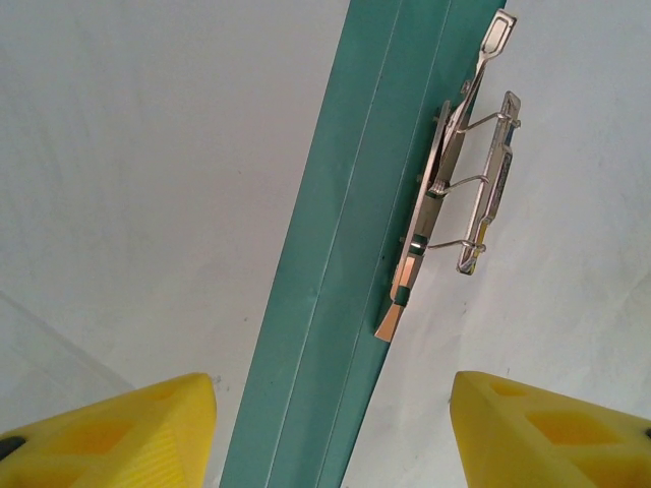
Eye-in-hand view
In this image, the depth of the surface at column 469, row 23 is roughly 16.0 cm.
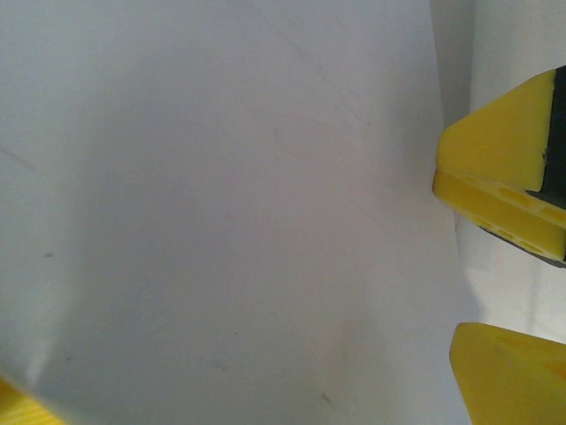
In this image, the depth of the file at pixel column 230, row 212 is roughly 10.5 cm.
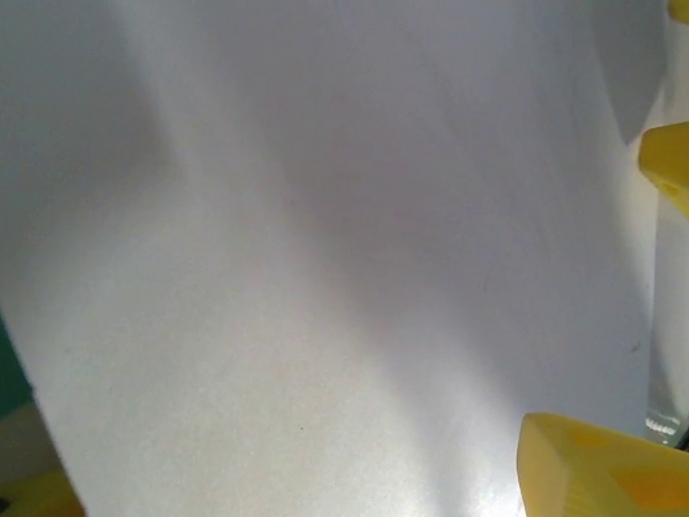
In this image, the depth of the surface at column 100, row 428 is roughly 8.7 cm.
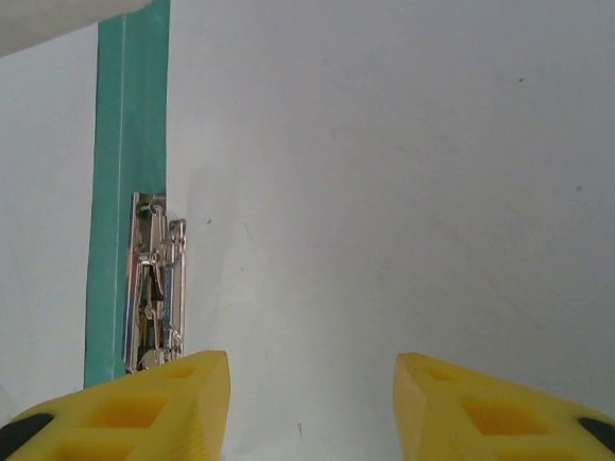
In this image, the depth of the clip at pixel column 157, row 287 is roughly 19.7 cm.
